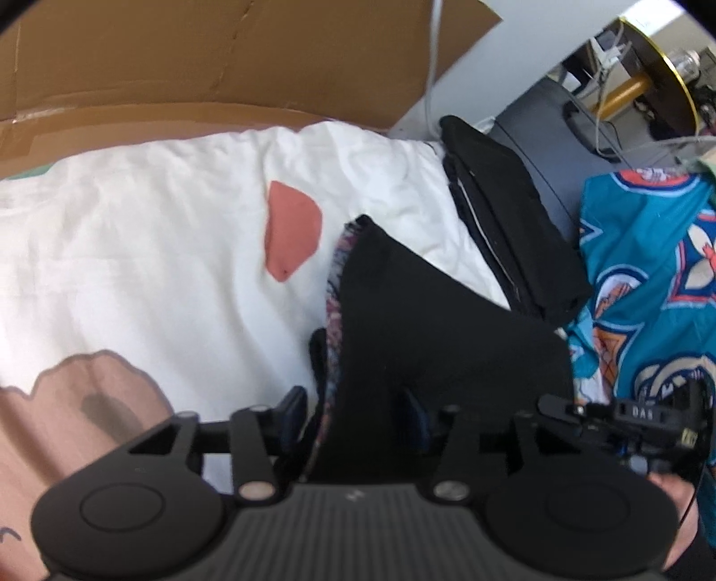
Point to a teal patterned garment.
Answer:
[649, 268]

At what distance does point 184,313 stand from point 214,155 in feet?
0.407

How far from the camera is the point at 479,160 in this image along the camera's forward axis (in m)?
0.351

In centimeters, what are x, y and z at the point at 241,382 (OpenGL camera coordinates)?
(-5.8, -3.4, -16.0)

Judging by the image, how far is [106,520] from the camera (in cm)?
4.0

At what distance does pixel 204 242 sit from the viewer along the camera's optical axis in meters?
0.177

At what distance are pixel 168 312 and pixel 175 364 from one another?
1.09 inches

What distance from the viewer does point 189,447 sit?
74mm

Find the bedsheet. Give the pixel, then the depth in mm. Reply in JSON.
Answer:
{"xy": [134, 246], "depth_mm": 151}

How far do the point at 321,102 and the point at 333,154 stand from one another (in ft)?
0.309

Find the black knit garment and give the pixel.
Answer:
[430,322]

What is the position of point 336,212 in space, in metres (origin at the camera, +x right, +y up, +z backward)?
(-0.014, 0.080, -0.246)

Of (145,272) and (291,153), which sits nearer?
(145,272)

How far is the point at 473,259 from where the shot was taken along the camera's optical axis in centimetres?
33.1

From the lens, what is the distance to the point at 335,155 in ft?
0.870

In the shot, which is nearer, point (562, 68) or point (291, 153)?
point (291, 153)

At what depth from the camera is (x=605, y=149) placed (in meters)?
0.478

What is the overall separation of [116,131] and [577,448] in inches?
12.87

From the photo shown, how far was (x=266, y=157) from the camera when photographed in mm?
227
